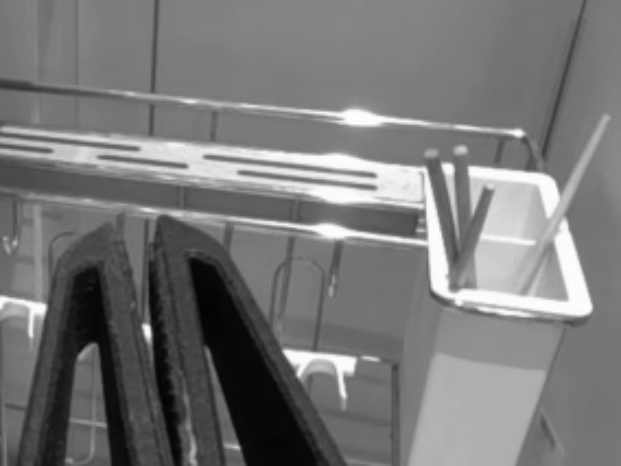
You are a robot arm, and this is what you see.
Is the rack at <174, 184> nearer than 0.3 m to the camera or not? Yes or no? no
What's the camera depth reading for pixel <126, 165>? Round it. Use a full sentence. The camera sees pixel <126, 165> at a depth of 0.66 m.
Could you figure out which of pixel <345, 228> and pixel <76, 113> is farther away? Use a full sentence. Of pixel <345, 228> and pixel <76, 113>, the camera is farther from pixel <76, 113>.
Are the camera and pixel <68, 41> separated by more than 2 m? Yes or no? no
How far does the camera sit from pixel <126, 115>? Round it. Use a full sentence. From the viewpoint of this photo, pixel <126, 115> is 0.85 m away.
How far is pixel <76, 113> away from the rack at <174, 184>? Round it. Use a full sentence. In the real scene, pixel <76, 113> and the rack at <174, 184> are separated by 0.19 m, point to point.
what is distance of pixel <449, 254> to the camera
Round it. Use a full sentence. Looking through the camera, pixel <449, 254> is about 0.57 m away.
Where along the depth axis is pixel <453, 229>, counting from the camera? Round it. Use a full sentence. By my estimate, pixel <453, 229> is 0.59 m from the camera.
